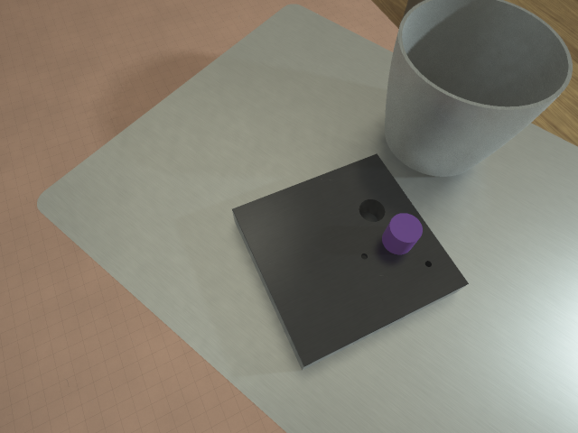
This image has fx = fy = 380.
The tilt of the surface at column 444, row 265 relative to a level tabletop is 0 deg.
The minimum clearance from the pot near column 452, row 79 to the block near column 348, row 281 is 3cm.
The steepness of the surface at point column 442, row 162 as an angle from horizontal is 78 deg.
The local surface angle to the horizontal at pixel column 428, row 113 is 85 deg.
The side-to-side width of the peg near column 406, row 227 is 3cm.
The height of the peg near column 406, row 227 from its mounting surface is 3cm.
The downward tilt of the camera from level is 62 deg.
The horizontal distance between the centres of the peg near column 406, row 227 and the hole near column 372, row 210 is 4cm.
